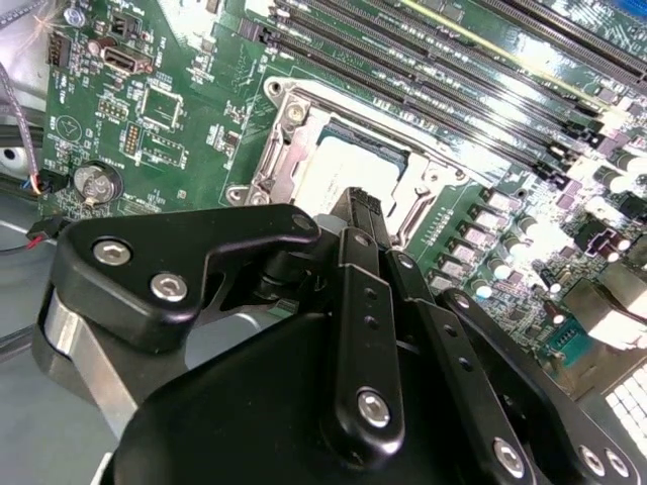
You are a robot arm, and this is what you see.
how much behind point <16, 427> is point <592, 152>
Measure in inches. It's 1.0in deeper.
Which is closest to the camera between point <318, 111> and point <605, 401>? It looks like point <318, 111> is nearer.
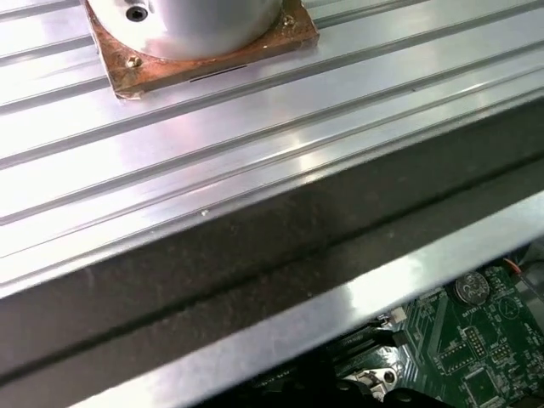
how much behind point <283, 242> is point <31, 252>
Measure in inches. It's 6.3in deeper.
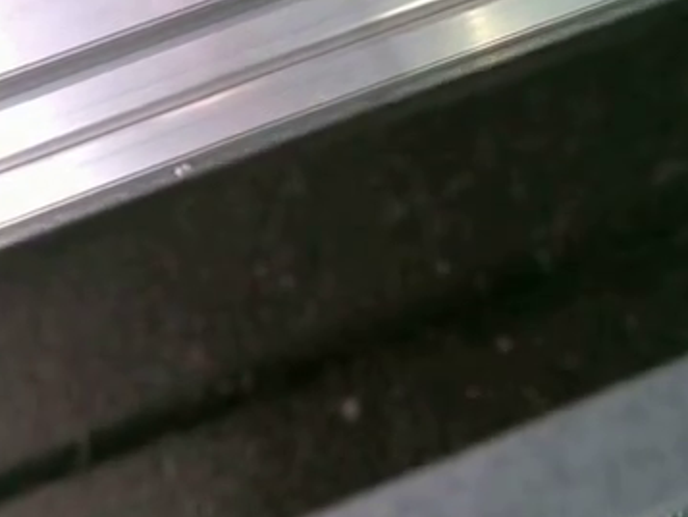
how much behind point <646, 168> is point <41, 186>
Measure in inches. It's 7.0in deeper.
